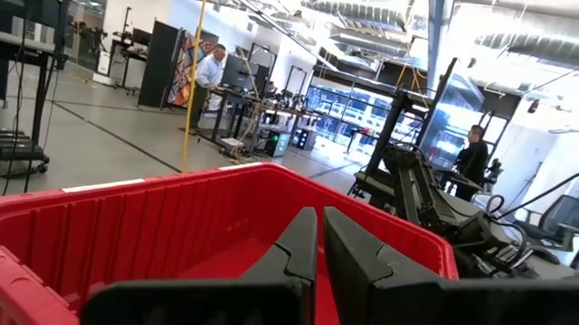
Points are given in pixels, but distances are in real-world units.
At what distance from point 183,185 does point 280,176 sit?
0.274 m

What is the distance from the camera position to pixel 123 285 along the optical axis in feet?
0.117

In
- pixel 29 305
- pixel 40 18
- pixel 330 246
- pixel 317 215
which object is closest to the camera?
pixel 330 246

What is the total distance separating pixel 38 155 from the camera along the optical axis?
220.4 centimetres

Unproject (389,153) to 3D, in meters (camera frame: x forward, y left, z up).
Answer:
(0.850, -0.283, 0.037)

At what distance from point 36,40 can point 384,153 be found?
2.420 m

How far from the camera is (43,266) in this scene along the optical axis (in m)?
0.295

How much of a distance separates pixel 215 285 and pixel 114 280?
1.404ft

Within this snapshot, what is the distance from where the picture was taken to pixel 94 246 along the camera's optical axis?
340mm

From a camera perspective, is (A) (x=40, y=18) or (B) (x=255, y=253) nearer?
(B) (x=255, y=253)

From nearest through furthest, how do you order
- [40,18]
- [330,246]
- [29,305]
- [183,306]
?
[183,306]
[330,246]
[29,305]
[40,18]

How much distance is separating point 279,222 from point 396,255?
2.053 ft

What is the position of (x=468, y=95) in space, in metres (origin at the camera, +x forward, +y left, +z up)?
(1.332, -0.808, 0.323)

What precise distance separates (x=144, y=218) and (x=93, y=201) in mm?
74

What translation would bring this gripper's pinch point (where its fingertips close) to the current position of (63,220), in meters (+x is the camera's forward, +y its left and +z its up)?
(0.191, 0.246, -0.038)

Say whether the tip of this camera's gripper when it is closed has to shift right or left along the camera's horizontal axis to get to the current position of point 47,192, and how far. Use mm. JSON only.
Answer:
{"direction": "left", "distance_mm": 254}

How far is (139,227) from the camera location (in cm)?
38.6

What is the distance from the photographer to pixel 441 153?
1451mm

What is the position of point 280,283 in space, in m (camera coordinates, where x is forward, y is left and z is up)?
(0.036, 0.001, -0.015)

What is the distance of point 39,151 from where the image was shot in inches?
87.40

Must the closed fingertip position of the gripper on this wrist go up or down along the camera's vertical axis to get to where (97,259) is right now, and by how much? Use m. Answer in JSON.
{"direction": "down", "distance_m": 0.094}

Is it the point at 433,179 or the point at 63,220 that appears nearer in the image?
the point at 63,220

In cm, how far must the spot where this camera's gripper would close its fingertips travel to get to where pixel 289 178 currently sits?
55.9

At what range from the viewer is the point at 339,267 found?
0.083 m

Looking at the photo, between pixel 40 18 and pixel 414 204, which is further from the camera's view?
pixel 40 18

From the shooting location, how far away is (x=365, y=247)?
0.073 meters

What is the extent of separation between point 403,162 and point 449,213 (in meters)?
0.195
